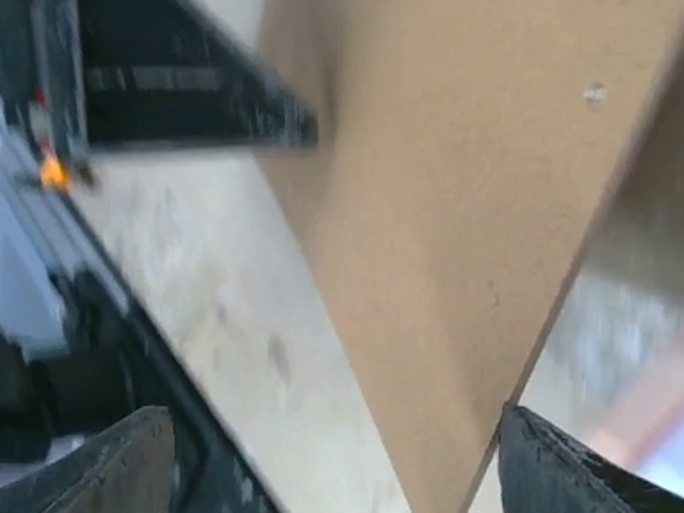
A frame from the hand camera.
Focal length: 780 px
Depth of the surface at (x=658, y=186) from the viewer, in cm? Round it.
25 cm.

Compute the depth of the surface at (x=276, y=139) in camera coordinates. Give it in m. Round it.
0.27 m.

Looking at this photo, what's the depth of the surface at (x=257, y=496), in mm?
441 mm.

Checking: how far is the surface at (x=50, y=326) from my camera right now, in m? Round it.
0.65 m.

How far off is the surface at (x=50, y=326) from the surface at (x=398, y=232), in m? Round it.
0.52 m.

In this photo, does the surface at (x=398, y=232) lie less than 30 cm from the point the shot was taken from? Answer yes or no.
Yes.

